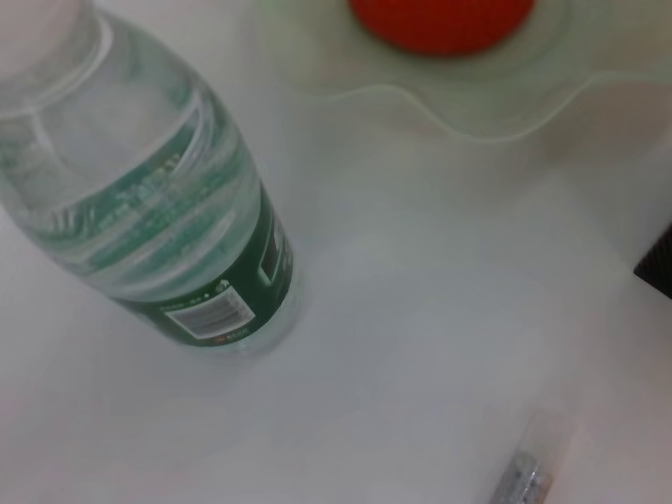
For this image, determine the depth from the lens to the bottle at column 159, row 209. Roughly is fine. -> 0.15 m
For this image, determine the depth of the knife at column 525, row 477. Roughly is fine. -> 0.21 m
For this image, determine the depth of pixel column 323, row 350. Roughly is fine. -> 0.25 m
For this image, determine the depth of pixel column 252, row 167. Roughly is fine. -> 0.18 m
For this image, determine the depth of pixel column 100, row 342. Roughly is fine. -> 0.26 m
